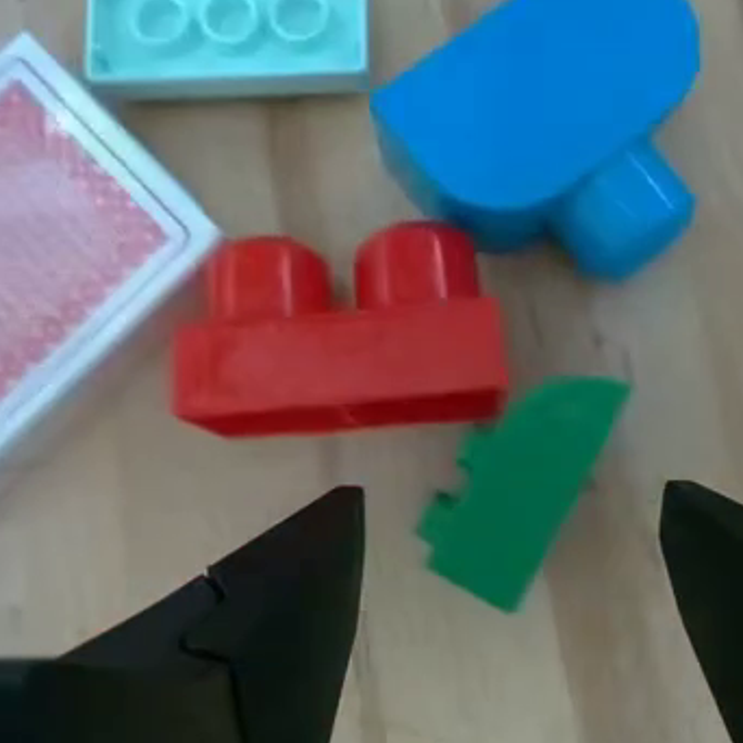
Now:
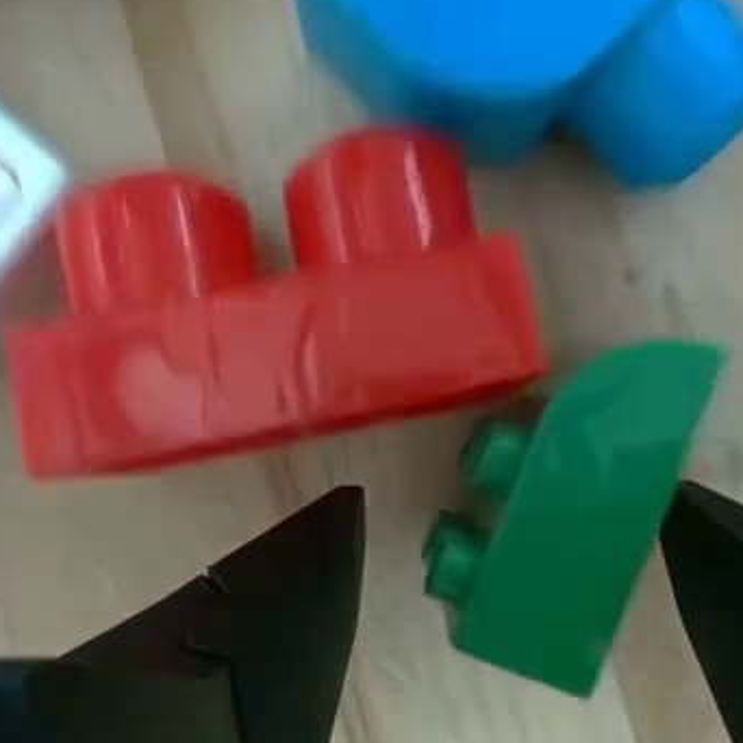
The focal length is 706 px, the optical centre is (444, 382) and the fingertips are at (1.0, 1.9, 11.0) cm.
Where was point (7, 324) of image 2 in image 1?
[169, 323]
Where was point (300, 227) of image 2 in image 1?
[361, 280]
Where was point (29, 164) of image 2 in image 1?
[197, 224]
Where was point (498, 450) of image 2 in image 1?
[471, 442]
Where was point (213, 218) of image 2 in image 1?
[306, 269]
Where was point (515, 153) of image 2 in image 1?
[510, 246]
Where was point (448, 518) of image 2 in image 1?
[440, 492]
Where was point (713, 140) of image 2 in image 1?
[646, 249]
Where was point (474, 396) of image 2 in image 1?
[460, 401]
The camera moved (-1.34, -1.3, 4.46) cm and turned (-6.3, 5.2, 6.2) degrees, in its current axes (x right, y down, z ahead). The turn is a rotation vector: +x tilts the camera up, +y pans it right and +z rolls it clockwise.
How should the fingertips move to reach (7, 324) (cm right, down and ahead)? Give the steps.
In image 1: (169, 323)
Lens distortion: small
Corrected for the turn = (169, 323) rotated by (6.3, -5.2, -6.2) degrees = (79, 275)
Parallax in x = 79 - 7 = 72 px
Pixels from centre = 79 - 444 = -365 px
Depth = (focal length * move right - pixels from centre * move ahead) / parallax = (706 * (-1.34) - (-365) * 4.46) / 72 = (-946.04 - (-1627.9)) / 72 = 681.86 / 72 = 9.5 cm
Right of the camera = (x - centre x) * depth / focal length = (7 - 444) * 9.5 / 706 = -5.9 cm
Down from the camera = (y - centre y) * depth / focal length = (324 - 382) * 9.5 / 706 = -0.8 cm
From the fingertips = (right, down, depth) - fingertips = (-5.9, -0.8, 9.5) - (1.0, 1.9, 11.0) = (-6.9, -2.7, -1.5) cm
Would closing now pinch that exact spot? no
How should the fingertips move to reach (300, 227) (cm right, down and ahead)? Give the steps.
In image 1: (361, 280)
Lens distortion: small
Corrected for the turn = (361, 280) rotated by (6.3, -5.2, -6.2) degrees = (277, 211)
Parallax in x = 277 - 300 = -23 px
Pixels from centre = 277 - 444 = -167 px
Depth = (focal length * move right - pixels from centre * move ahead) / parallax = (706 * (-1.34) - (-167) * 4.46) / (-23) = (-946.04 - (-744.82)) / (-23) = -201.22 / (-23) = 8.7 cm
Right of the camera = (x - centre x) * depth / focal length = (300 - 444) * 8.7 / 706 = -1.8 cm
Down from the camera = (y - centre y) * depth / focal length = (227 - 382) * 8.7 / 706 = -1.9 cm
From the fingertips = (right, down, depth) - fingertips = (-1.8, -1.9, 8.7) - (1.0, 1.9, 11.0) = (-2.8, -3.8, -2.3) cm
Would closing now pinch that exact spot? no
